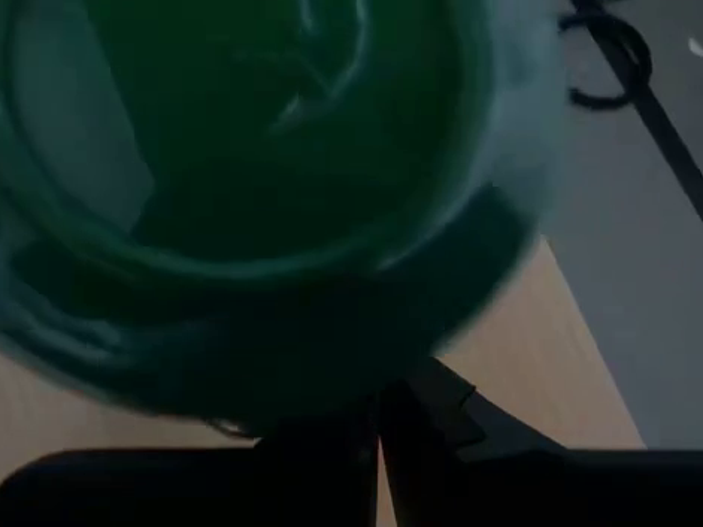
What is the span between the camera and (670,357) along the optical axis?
115.7 centimetres

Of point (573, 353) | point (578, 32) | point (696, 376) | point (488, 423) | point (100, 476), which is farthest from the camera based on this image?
point (578, 32)

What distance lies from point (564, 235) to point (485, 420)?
121.5 centimetres

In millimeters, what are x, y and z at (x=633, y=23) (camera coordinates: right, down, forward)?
(761, -651, 1333)

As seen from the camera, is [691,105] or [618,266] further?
[691,105]

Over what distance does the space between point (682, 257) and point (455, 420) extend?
1.402m

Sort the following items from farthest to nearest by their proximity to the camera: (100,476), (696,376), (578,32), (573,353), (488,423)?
1. (578,32)
2. (696,376)
3. (573,353)
4. (488,423)
5. (100,476)

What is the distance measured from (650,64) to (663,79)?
0.176ft

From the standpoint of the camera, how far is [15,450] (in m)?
0.115

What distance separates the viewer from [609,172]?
122.7 cm

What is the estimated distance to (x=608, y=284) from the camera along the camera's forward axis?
116.8cm

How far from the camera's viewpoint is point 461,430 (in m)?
0.062

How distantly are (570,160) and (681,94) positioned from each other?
39.6 cm

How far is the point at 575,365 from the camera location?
14.9cm

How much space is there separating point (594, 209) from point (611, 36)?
0.495 m

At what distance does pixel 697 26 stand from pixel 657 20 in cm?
12.1

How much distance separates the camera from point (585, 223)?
1190 millimetres

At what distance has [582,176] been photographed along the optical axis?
1.212 m

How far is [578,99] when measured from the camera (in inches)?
49.51

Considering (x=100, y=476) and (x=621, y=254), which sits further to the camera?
(x=621, y=254)

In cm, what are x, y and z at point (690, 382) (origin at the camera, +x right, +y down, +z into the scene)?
(79.0, 27.9, 115.2)

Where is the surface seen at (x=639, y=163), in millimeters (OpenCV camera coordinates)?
(727, -253, 1248)

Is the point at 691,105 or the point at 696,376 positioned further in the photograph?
the point at 691,105
